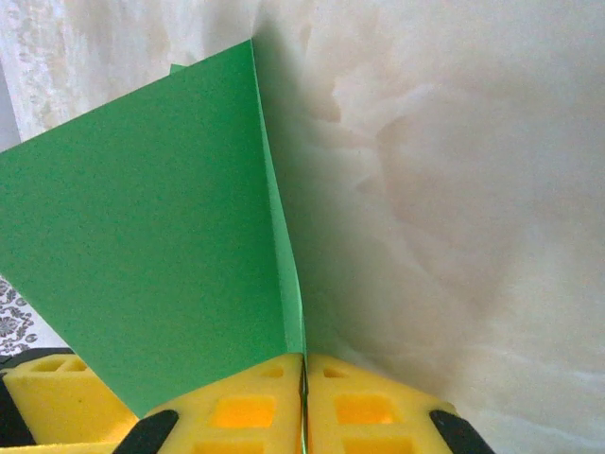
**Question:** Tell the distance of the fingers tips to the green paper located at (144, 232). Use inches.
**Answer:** 2 inches

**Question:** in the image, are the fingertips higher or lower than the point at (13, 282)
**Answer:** lower

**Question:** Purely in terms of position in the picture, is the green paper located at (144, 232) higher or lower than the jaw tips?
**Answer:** higher

